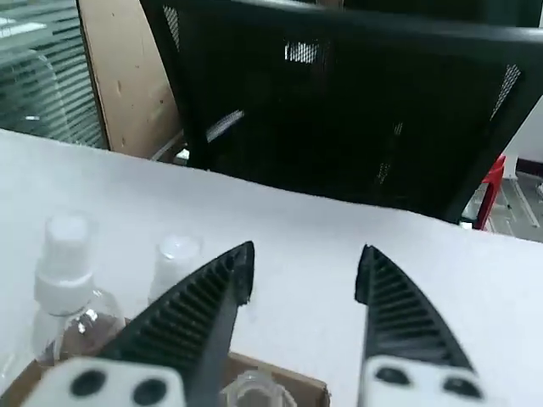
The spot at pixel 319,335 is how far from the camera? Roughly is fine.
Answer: 30 cm.
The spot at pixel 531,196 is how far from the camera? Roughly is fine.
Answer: 186 cm.
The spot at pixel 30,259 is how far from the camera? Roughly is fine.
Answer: 34 cm.
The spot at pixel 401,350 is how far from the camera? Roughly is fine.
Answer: 9 cm.
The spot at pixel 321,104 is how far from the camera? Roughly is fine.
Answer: 51 cm.
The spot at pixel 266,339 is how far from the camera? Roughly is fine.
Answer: 29 cm.
